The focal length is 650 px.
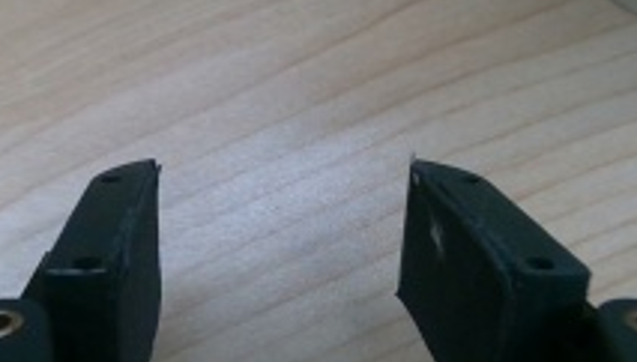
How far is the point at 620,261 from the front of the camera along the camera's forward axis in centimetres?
13.2

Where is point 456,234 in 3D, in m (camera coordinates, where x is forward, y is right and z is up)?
(0.087, 0.017, -0.007)

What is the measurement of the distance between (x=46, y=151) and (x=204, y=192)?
0.034 metres

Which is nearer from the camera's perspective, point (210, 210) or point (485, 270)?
point (485, 270)

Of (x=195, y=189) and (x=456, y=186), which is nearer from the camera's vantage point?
(x=456, y=186)

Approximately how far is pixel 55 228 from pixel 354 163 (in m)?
0.060

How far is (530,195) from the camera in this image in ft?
0.446

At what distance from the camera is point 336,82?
0.466 ft

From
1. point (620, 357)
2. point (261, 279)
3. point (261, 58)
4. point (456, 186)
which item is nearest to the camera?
point (620, 357)

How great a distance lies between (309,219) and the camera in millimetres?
127

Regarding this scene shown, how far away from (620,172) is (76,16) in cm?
12.0

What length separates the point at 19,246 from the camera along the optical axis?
0.116 metres

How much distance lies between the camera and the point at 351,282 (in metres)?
0.122

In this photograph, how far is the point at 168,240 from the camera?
0.121 m

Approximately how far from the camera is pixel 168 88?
13.6 cm

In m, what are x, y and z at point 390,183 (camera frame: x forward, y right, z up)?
(0.133, 0.014, -0.001)

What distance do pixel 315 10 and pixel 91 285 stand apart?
9.8 centimetres

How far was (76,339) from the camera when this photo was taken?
71 mm

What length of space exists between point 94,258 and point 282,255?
0.054 meters

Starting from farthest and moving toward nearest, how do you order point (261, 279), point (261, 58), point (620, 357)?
point (261, 58) → point (261, 279) → point (620, 357)

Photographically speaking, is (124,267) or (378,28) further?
(378,28)

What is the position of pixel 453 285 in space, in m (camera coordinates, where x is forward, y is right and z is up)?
(0.088, 0.017, -0.014)
